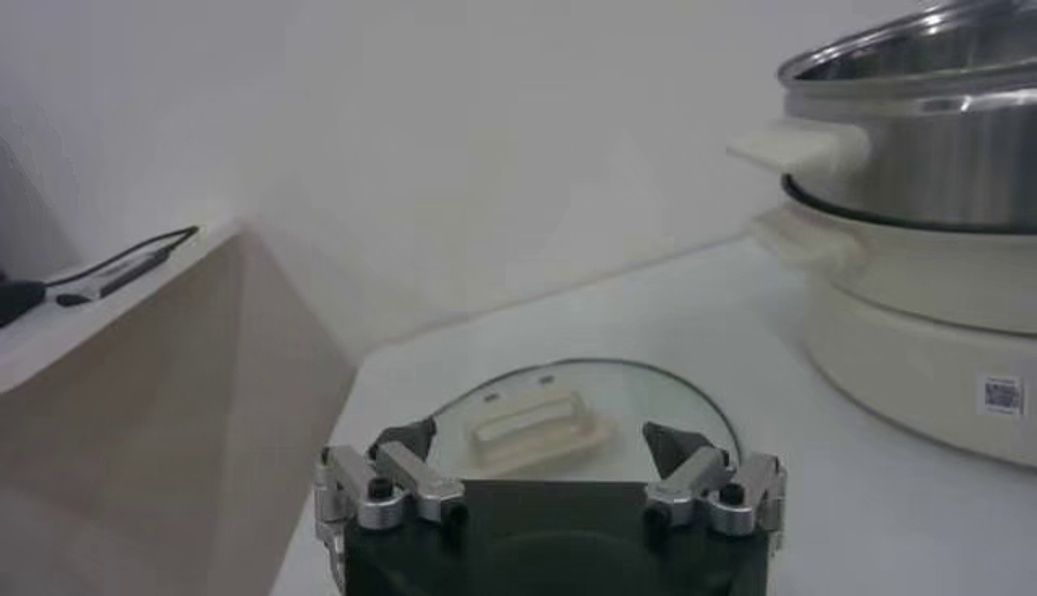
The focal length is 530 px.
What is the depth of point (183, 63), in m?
0.55
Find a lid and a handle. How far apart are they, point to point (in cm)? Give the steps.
Lid: pixel (545, 425), depth: about 38.1 cm
Handle: pixel (801, 148), depth: about 28.2 cm
Gap across the image: about 21.5 cm
Depth gap = 38.1 - 28.2 = 9.9 cm
Straight-line distance = sqrt(gap across the image^2 + depth gap^2) = sqrt(21.5^2 + 9.9^2) = 23.7 cm
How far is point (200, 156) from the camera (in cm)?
58.8
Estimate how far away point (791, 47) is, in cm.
56.1
